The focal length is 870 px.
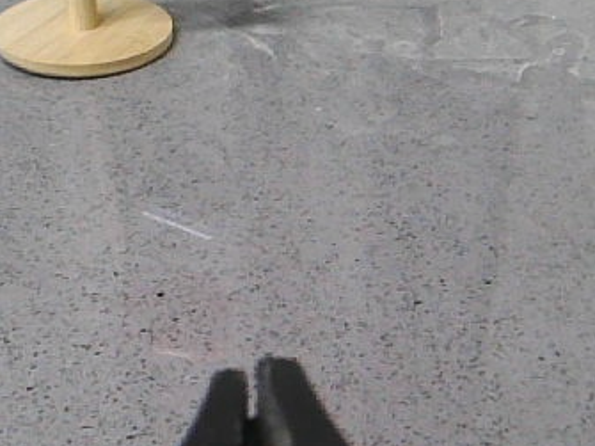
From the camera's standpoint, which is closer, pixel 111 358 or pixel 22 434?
pixel 22 434

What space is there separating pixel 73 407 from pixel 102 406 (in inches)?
0.42

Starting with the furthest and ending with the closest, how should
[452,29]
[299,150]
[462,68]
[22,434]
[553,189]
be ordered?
1. [452,29]
2. [462,68]
3. [299,150]
4. [553,189]
5. [22,434]

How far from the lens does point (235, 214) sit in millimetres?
444

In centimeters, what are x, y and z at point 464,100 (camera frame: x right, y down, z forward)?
(10.4, -7.7, 55.0)

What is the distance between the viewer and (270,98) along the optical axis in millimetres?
550

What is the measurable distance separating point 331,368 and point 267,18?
0.37 meters

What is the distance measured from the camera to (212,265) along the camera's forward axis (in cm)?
40.7

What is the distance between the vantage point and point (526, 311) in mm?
386

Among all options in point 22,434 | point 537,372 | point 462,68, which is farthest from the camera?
point 462,68

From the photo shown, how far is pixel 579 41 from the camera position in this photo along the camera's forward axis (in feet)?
2.04

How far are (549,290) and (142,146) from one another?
236 mm

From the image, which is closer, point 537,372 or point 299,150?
point 537,372

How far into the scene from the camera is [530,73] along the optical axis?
0.58 meters

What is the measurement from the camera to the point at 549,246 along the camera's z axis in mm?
425

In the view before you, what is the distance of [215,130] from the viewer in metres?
0.52

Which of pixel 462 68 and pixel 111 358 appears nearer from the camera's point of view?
pixel 111 358

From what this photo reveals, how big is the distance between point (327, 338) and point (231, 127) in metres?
0.19

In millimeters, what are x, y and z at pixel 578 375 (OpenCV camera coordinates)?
(110, 60, 355)

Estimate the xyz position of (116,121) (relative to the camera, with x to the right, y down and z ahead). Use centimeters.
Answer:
(-11.0, -6.1, 52.2)

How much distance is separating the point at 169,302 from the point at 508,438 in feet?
0.50

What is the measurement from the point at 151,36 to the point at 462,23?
0.23 meters

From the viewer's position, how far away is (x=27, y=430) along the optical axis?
0.33 metres
